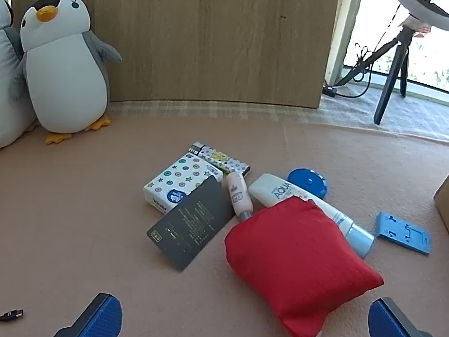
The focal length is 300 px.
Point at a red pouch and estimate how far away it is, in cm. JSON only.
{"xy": [288, 251], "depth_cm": 24.8}
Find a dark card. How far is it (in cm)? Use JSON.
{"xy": [188, 226], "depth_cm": 29.1}
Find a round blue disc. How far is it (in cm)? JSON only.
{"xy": [310, 180], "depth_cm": 35.1}
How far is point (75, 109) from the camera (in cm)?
35.0
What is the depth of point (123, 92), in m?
0.44
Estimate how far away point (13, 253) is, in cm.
25.6
